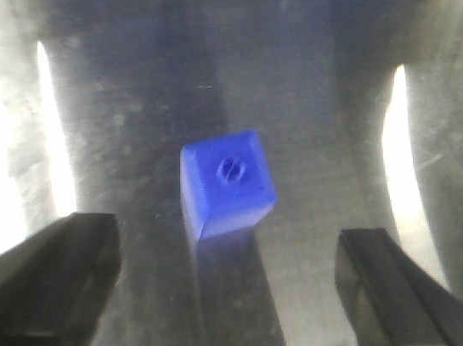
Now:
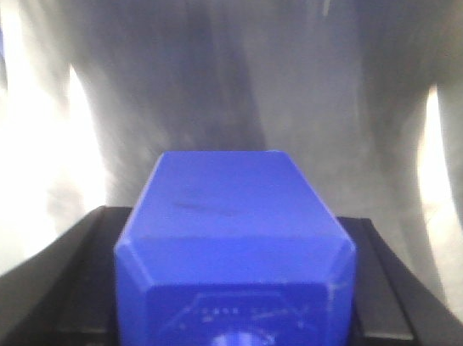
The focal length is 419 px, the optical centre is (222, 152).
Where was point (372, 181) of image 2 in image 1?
[345, 151]
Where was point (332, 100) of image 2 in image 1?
[306, 74]
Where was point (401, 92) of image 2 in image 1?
[372, 68]
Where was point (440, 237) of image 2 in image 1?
[411, 204]
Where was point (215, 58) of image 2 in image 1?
[190, 31]
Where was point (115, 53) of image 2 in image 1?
[90, 23]
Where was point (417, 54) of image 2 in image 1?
[387, 34]
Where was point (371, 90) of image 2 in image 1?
[343, 65]
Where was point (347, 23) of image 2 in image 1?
[319, 3]
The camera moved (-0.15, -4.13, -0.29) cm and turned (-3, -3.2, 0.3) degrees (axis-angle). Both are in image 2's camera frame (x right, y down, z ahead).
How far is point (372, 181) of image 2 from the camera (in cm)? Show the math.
Match in image 1: (345, 151)
Lens distortion: small
With the camera's turn undone = (345, 151) rotated by (3, 3.2, -0.3) degrees = (371, 128)
Shift in y = 128 - 181 = -53 px
Pixels from centre = 128 - 152 = -24 px
Depth = (focal length · move down - pixels from centre · move ahead) / shift = (419 · (-4.13) - (-24) · (-0.29)) / (-53) = (-1730.47 - 6.96) / (-53) = -1737.43 / (-53) = 32.8 cm
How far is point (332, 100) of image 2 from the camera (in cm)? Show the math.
Match in image 1: (306, 74)
Lens distortion: small
With the camera's turn undone = (306, 74) rotated by (3, 3.2, -0.3) degrees = (331, 49)
Shift in y = 49 - 100 = -51 px
Pixels from centre = 49 - 152 = -103 px
Depth = (focal length · move down - pixels from centre · move ahead) / shift = (419 · (-4.13) - (-103) · (-0.29)) / (-51) = (-1730.47 - 29.87) / (-51) = -1760.34 / (-51) = 34.5 cm
